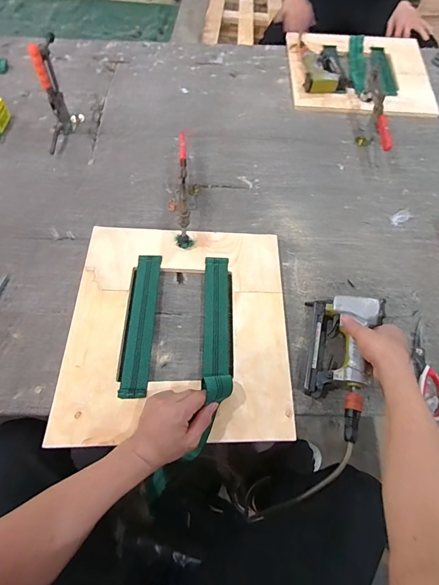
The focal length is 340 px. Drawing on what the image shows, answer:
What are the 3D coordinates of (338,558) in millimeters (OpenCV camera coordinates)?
(171, 381, 481)

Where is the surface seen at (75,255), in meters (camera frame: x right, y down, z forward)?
(-0.304, -0.079, 0.710)

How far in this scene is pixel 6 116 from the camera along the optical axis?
905 millimetres

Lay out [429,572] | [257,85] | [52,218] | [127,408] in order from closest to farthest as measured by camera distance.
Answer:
1. [429,572]
2. [127,408]
3. [52,218]
4. [257,85]

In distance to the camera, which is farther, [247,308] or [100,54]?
[100,54]

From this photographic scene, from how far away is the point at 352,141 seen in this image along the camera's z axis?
917 millimetres

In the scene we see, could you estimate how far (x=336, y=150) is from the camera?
90.1cm

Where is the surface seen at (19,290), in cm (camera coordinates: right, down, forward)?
(-40.1, -0.5, 67.5)

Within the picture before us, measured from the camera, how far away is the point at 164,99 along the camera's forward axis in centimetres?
99.4

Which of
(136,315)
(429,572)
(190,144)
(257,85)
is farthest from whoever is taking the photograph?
(257,85)

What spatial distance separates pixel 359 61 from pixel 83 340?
1.204 m

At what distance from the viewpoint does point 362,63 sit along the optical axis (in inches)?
43.29

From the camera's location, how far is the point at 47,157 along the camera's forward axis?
33.58 inches

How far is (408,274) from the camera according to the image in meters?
0.719

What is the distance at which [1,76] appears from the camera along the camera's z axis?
103.6cm

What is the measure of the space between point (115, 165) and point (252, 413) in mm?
680

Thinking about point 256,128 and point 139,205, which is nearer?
point 139,205

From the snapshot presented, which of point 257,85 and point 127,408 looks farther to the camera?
point 257,85

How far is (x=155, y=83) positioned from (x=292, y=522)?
1164mm

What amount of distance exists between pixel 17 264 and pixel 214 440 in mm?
529

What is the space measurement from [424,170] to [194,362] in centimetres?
78.3

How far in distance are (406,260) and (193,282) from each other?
0.467 m

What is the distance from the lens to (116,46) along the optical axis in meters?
1.133
